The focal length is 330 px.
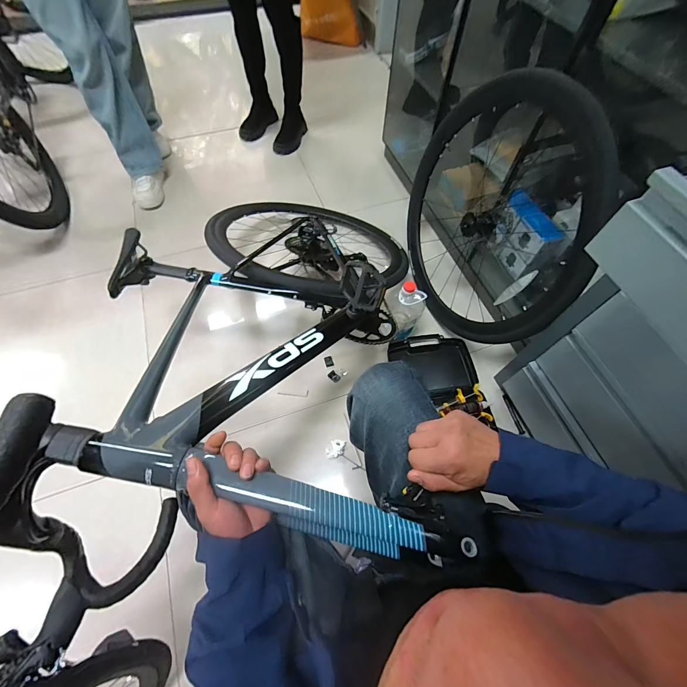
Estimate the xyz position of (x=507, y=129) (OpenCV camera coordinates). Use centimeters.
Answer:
(48.9, -63.8, 98.4)

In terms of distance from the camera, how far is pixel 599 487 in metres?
0.39

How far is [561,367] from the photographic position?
2.569ft

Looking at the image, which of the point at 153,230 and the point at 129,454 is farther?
the point at 153,230

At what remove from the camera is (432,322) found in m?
1.13

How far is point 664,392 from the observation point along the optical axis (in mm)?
562

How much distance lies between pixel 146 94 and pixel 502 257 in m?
1.54

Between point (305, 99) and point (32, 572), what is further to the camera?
point (305, 99)

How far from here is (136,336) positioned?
110.1 cm

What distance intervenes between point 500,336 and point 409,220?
1.678 feet

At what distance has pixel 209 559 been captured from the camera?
0.39m

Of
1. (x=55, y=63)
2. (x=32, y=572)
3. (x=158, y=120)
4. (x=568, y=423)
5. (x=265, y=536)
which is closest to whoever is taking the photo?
(x=265, y=536)

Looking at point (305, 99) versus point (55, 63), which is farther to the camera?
point (305, 99)

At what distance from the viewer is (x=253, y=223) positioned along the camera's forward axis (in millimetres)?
1182

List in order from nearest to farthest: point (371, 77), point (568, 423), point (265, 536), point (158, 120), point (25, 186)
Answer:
point (265, 536) < point (568, 423) < point (25, 186) < point (158, 120) < point (371, 77)

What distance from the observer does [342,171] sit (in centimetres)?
170.8

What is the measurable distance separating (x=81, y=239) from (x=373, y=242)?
1131 mm

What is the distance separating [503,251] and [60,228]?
66.09 inches

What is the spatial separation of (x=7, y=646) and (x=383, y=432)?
591 millimetres

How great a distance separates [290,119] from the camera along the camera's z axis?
1490mm

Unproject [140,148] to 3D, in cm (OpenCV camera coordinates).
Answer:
(-78.1, -75.2, 127.1)

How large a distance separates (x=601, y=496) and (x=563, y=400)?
1.575 ft

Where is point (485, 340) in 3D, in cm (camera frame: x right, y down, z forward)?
(44.3, -0.8, 103.0)
